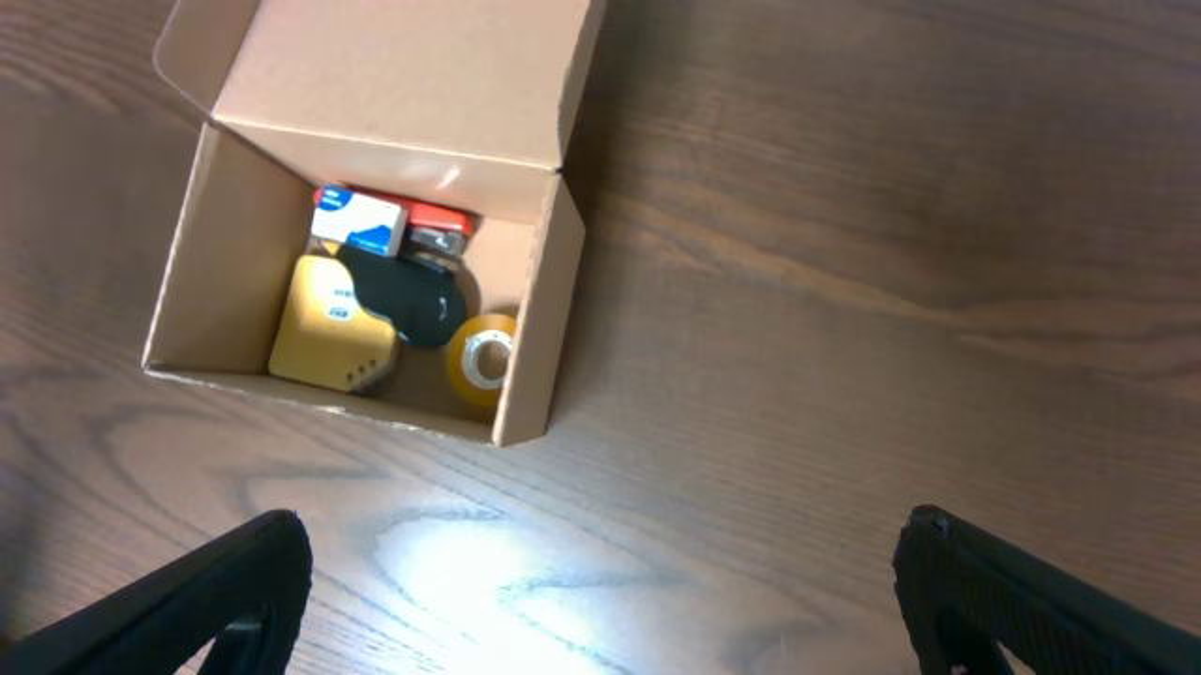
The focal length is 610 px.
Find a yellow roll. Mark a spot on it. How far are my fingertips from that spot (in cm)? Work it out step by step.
Where the fingertips would meet: pixel (593, 558), depth ~ 9.5 cm
Yellow roll: pixel (490, 329), depth ~ 36.7 cm
Forward = object depth - fingertip depth = 36.7 - 9.5 = 27.2 cm
Right of the fingertips ~ -6.2 cm
Down from the fingertips ~ -3.8 cm
Total distance = sqrt(forward**2 + right**2 + down**2) = sqrt(27.2**2 + (-6.2)**2 + (-3.8)**2) = 28.2 cm
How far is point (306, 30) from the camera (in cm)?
32.0
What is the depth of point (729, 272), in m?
0.374
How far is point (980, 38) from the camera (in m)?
0.372
